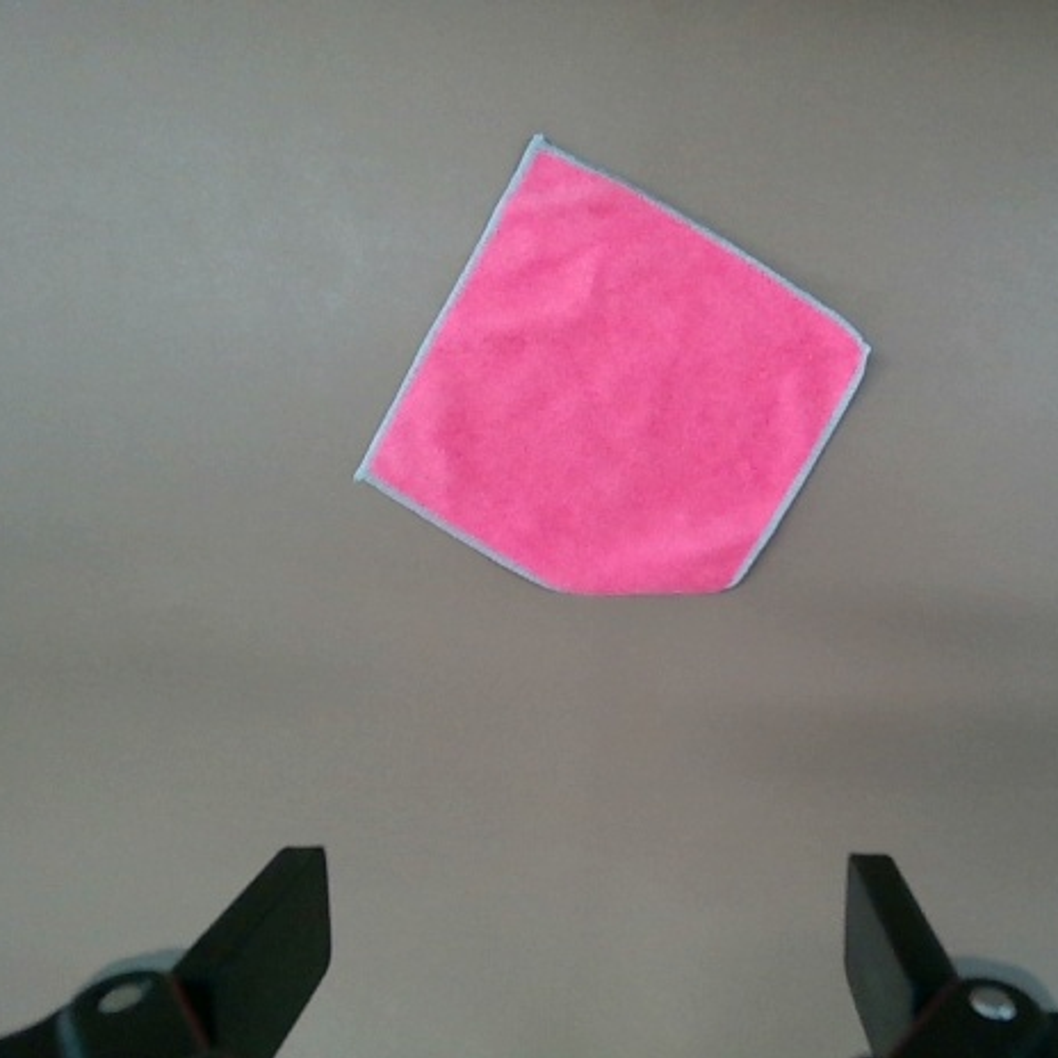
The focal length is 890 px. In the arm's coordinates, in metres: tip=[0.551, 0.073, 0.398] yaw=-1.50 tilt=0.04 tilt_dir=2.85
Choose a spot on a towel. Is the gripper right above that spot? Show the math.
Towel: at (619, 404)
Going straight down, the gripper lands at: (640, 546)
Error right in the picture ≈ -0.012 m
Error up in the picture ≈ 0.088 m
Picture right, in the arm's axes = (cos(yaw), sin(yaw)) = (cos(-1.50), sin(-1.50)) = (0.071, -0.997)
Picture up, in the arm's axes = (-sin(yaw), cos(yaw)) = (0.997, 0.071)
Move = error right × picture right + error up × picture up = -0.012 × (0.071, -0.997) + 0.088 × (0.997, 0.071) = (0.087, 0.018) m
New position = tip + move = (0.551, 0.073) + (0.087, 0.018) = (0.638, 0.091) m
Length of the move = √(0.087² + 0.018²) = 0.089 m
Lined up (within 0.02 m)? 0.089 ≥ 0.02, so no
